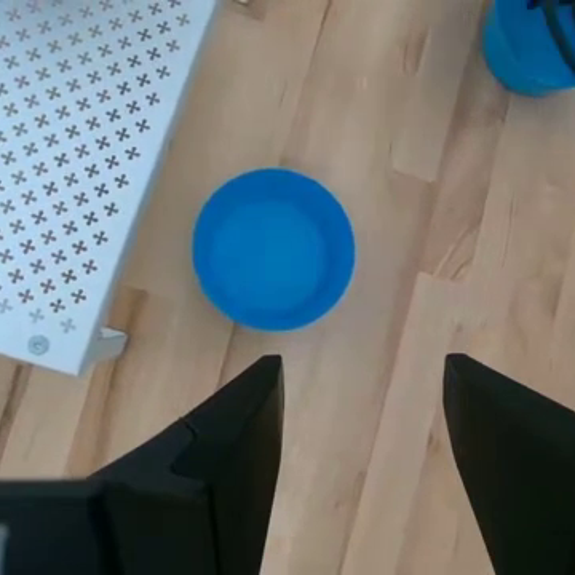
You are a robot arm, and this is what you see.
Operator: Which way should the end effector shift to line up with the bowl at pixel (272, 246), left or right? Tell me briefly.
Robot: For the bowl at pixel (272, 246), it's left.
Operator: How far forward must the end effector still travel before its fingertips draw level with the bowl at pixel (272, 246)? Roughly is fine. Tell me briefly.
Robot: Close to 314 mm.
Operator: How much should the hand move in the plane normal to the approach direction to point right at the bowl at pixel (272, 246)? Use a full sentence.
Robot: It's 51 mm to the left and 54 mm down in the gripper's frame.
